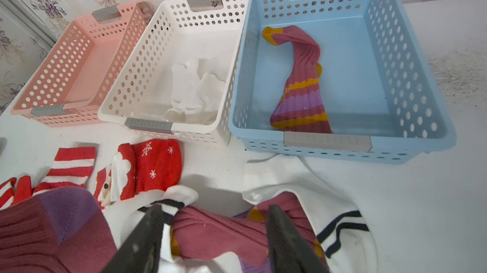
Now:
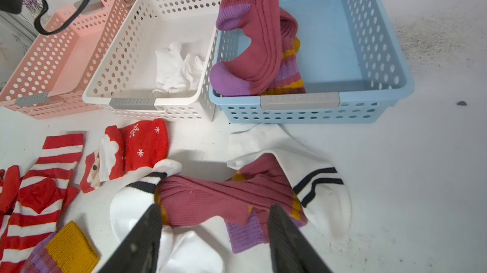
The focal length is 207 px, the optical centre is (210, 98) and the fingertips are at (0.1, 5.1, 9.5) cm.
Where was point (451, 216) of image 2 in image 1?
out of view
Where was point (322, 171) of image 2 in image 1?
[346, 215]
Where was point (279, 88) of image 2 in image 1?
[300, 119]
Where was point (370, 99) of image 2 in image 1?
[404, 147]
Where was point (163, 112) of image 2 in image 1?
[179, 134]
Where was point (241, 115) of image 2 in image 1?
[259, 145]
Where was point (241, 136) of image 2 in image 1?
[258, 165]
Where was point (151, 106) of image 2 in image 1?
[167, 130]
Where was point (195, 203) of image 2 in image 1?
[209, 237]
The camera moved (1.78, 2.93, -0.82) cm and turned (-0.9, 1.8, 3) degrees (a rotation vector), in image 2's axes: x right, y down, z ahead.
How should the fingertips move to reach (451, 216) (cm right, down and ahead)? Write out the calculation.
Same point in image 1: out of view, so can't triangulate
Depth ≈ 20.4 cm
Right of the camera ≈ 23.9 cm
Down from the camera ≈ 11.0 cm
Offset = (right, down, depth) − fingertips = (23.9, 11.0, 20.4) − (0.1, 5.1, 9.5) = (23.8, 5.9, 10.9) cm
Is that point where the fingertips would close? no
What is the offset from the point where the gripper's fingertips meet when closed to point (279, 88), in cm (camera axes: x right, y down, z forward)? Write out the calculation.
Same point in image 1: (300, 119)
Lens distortion: small, but non-square pixels can throw off triangulation
Depth ≈ 29.8 cm
Right of the camera = (x − centre x) × depth ÷ focal length = (279 − 210) × 29.8 ÷ 207 = 9.9 cm
Down from the camera = (y − centre y) × depth ÷ focal length = (88 − 98) × 29.8 ÷ 207 = -1.4 cm
Offset = (right, down, depth) − fingertips = (9.9, -1.4, 29.8) − (0.1, 5.1, 9.5) = (9.8, -6.5, 20.3) cm
Is that point where the fingertips would close? no
